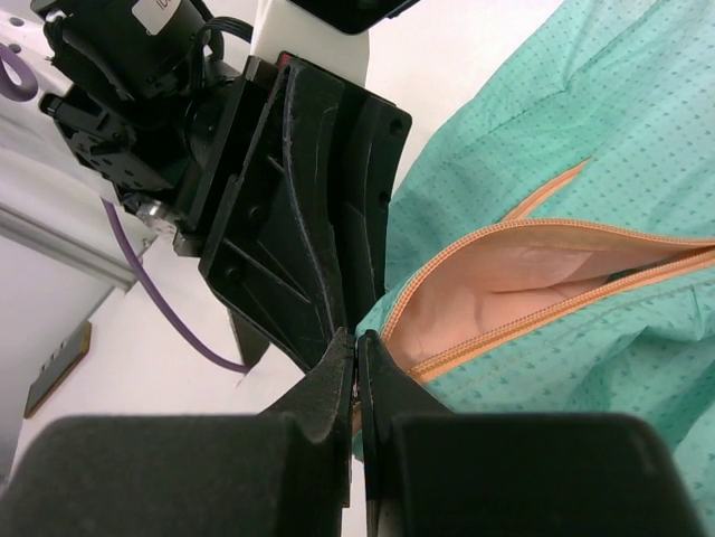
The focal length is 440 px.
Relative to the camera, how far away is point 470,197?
273mm

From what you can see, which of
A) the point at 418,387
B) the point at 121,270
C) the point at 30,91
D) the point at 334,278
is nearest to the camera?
the point at 418,387

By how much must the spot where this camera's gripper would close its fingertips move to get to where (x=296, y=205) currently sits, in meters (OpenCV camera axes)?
(-0.023, -0.047, 0.020)

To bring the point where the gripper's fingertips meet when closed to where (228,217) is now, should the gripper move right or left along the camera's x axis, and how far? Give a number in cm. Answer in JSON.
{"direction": "left", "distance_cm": 5.2}

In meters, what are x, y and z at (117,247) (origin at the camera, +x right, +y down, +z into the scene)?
(-0.437, -0.034, 0.788)

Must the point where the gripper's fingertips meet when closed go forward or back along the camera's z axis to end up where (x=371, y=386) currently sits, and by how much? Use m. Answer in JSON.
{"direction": "back", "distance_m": 0.054}

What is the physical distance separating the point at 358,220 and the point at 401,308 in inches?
1.77

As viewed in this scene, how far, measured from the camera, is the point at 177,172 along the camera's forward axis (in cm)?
21.4

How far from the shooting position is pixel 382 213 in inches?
7.68

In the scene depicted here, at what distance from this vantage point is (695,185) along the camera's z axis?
208 millimetres

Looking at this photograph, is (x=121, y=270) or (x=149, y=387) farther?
(x=121, y=270)

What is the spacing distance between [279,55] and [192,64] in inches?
1.89

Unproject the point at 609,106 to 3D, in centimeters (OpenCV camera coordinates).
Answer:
(14.4, -9.3, 25.6)

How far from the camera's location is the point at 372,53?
1.693ft

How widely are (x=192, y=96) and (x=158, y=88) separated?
0.58 inches

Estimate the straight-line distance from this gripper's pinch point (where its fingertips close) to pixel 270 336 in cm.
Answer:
4.8

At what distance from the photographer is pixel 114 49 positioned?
17.8cm

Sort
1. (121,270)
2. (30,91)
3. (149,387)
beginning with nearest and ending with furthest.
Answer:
(30,91)
(149,387)
(121,270)

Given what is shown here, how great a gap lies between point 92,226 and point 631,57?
2.608ft

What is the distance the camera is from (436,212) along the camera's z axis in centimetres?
28.0

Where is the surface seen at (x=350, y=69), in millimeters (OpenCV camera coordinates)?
(-5, -85, 191)

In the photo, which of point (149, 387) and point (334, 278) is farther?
point (149, 387)

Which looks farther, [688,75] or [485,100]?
[485,100]

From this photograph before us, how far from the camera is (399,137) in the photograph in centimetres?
20.1

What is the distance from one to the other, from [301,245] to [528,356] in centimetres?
9.5

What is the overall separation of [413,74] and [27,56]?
31.7 cm

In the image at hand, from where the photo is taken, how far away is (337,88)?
175 mm
